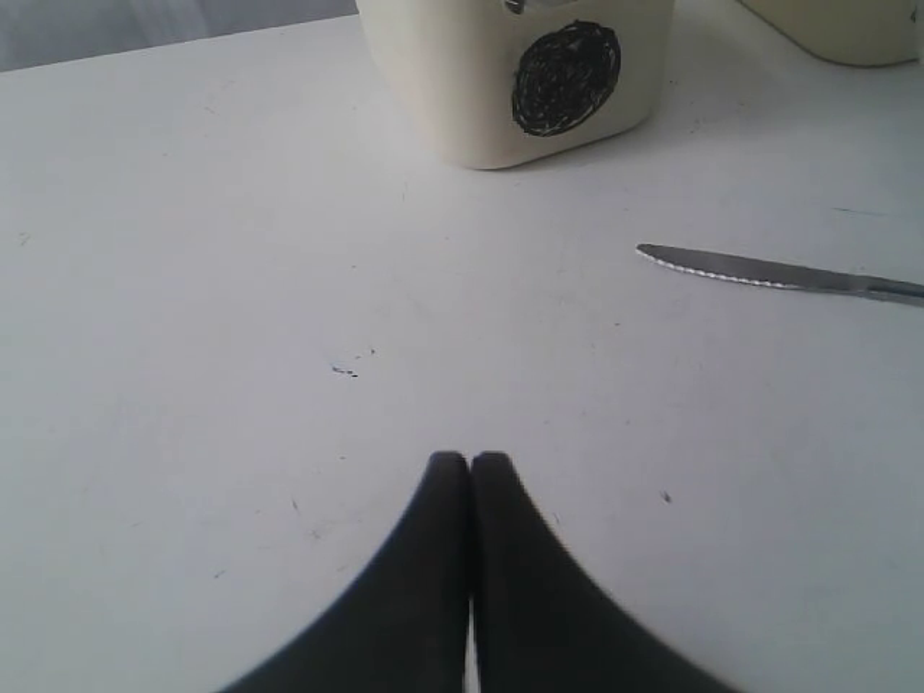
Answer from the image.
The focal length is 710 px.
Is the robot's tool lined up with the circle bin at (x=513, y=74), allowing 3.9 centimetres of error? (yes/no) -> No.
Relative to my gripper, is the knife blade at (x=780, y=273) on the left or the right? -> Right.
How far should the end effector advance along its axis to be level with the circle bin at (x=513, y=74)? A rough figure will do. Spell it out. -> Twenty-nine centimetres.
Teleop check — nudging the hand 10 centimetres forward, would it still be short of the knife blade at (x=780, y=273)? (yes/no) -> Yes.
